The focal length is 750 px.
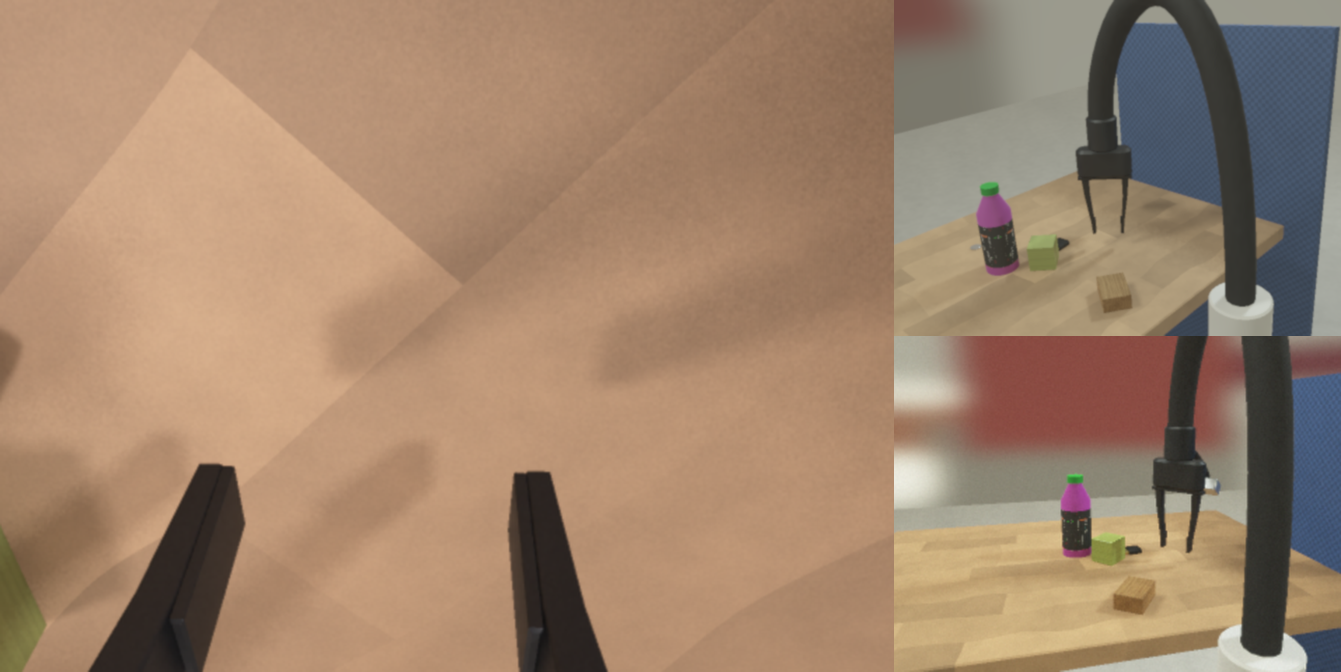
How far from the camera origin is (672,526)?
0.167 meters

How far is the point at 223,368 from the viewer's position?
0.478 ft

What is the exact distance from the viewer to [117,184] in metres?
0.125

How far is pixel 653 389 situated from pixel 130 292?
0.329 ft

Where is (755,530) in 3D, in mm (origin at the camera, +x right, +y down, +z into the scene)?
(68, 43, 167)

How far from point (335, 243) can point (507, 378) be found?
4.2 centimetres

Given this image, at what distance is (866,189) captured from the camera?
0.123 metres

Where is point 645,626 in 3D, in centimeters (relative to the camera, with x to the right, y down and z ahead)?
(4.9, 7.1, 18.6)

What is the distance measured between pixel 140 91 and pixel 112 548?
0.109 m

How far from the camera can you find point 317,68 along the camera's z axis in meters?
0.114

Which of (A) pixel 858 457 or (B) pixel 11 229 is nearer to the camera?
(B) pixel 11 229

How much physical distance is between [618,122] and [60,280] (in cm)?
10.1

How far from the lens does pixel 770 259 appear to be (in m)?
0.131

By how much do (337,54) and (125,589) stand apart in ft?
0.458

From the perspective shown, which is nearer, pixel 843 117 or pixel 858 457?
pixel 843 117

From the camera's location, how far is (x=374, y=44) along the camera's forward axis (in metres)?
0.112

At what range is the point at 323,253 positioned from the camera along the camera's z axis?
132 millimetres

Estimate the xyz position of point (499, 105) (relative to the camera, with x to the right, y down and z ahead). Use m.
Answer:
(0.008, -0.036, 0.117)

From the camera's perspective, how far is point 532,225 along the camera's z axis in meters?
0.128
